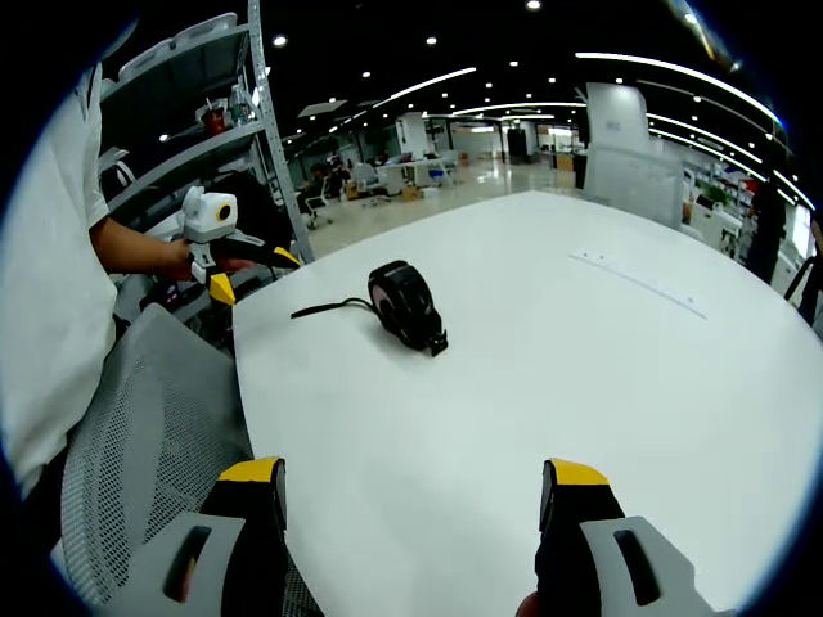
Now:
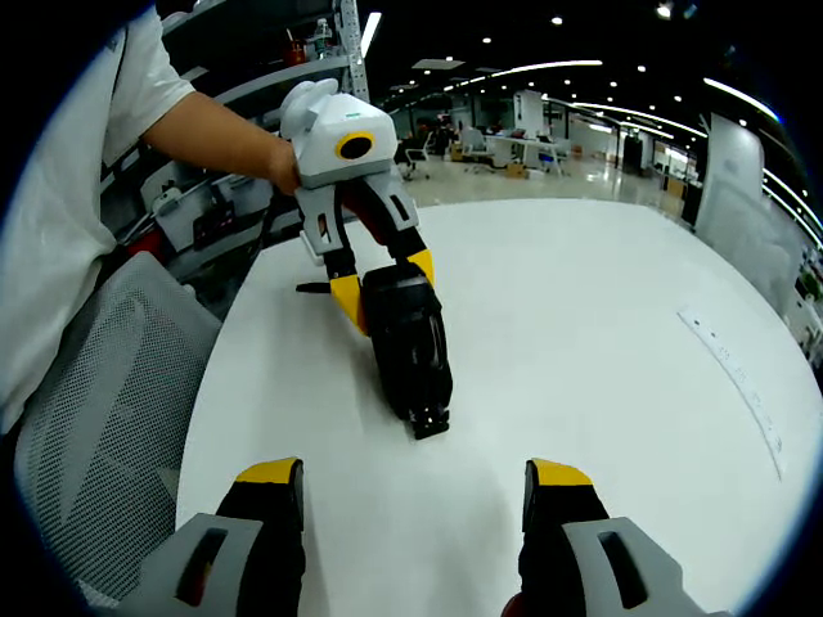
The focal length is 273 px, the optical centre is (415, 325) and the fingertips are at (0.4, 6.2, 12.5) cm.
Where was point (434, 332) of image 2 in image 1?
[426, 285]
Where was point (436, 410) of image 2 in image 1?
[437, 336]
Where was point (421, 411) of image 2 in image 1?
[429, 340]
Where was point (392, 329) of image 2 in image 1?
[405, 293]
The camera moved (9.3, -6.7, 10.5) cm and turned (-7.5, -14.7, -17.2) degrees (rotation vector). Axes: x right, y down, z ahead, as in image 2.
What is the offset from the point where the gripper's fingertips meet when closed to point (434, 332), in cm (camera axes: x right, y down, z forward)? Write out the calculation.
Match in image 1: (426, 285)
Lens distortion: small
Corrected for the turn = (426, 285) rotated by (7.5, 14.7, 17.2) degrees = (517, 261)
Disparity in x = 517 - 434 = 83 px
Pixels from centre = 517 - 415 = 102 px
Depth = (focal length * move right - pixels from centre * move ahead) / disparity = (273 * 9.3 - 102 * 10.5) / 83 = (2538.9 - 1071) / 83 = 1467.9 / 83 = 17.7 cm
Right of the camera = (x - centre x) * depth / focal length = (434 - 415) * 17.7 / 273 = 1.2 cm
Down from the camera = (y - centre y) * depth / focal length = (332 - 325) * 17.7 / 273 = 0.5 cm
Offset = (right, down, depth) - fingertips = (1.2, 0.5, 17.7) - (0.4, 6.2, 12.5) = (0.8, -5.7, 5.2) cm
Would closing now pinch that exact spot? no
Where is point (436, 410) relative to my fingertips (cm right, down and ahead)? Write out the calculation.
Match in image 1: (437, 336)
Lens distortion: small
Corrected for the turn = (437, 336) rotated by (7.5, 14.7, 17.2) degrees = (511, 317)
Disparity in y = 317 - 410 = -93 px
Pixels from centre = 317 - 325 = -8 px
Depth = (focal length * move down - pixels from centre * move ahead) / disparity = (273 * (-6.7) - (-8) * 10.5) / (-93) = (-1829.1 - (-84)) / (-93) = -1745.1 / (-93) = 18.8 cm
Right of the camera ~ 1.5 cm
Down from the camera ~ 6.1 cm
Offset = (right, down, depth) - fingertips = (1.5, 6.1, 18.8) - (0.4, 6.2, 12.5) = (1.1, -0.1, 6.3) cm
Would closing now pinch that exact spot? no
